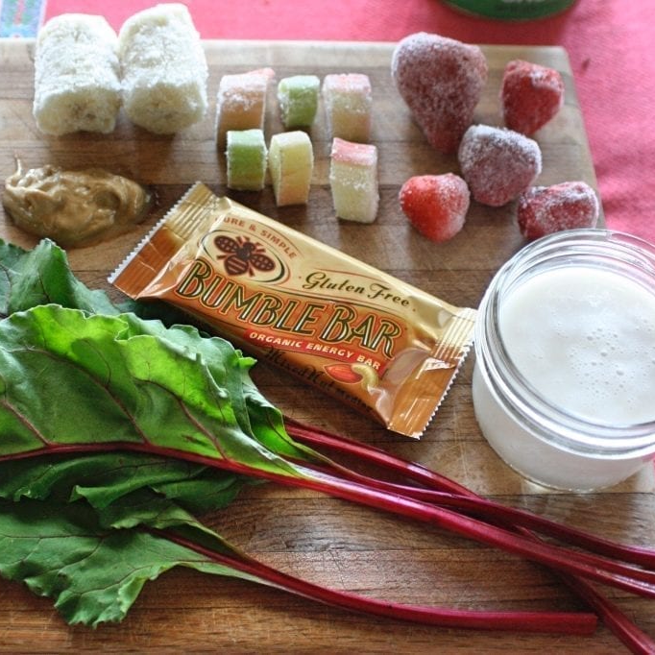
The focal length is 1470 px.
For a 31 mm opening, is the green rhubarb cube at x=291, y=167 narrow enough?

yes

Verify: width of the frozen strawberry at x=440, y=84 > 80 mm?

no

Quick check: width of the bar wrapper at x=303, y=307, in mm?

Something like 51 mm.

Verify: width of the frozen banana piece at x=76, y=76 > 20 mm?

yes

